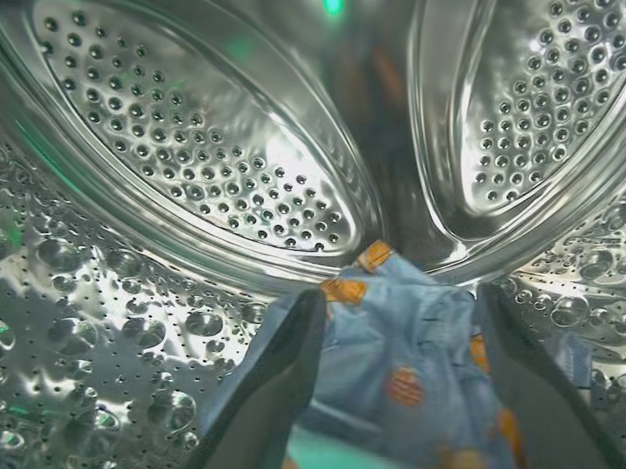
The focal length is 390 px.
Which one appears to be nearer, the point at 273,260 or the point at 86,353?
the point at 86,353

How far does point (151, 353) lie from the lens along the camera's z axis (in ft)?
0.908

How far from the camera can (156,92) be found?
32.1 centimetres

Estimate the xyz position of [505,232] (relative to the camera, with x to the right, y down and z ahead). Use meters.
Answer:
(0.165, -0.003, 0.319)

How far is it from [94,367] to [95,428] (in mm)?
36

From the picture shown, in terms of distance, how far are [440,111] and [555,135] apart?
0.316ft

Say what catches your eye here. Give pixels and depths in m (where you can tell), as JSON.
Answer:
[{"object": "steel drum", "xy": [198, 151], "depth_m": 0.338}, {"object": "blue garment", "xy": [400, 369]}]

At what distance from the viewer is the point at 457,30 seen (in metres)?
0.266

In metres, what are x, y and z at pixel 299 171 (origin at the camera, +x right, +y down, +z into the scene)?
(-0.009, -0.051, 0.334)

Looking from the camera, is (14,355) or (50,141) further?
(50,141)

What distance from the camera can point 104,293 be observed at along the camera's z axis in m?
0.292

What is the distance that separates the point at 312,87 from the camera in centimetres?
29.8

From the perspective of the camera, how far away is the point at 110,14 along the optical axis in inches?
11.78

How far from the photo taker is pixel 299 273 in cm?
36.0

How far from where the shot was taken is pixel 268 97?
309 mm

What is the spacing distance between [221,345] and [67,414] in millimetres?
95

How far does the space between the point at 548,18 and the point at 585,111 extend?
75 millimetres
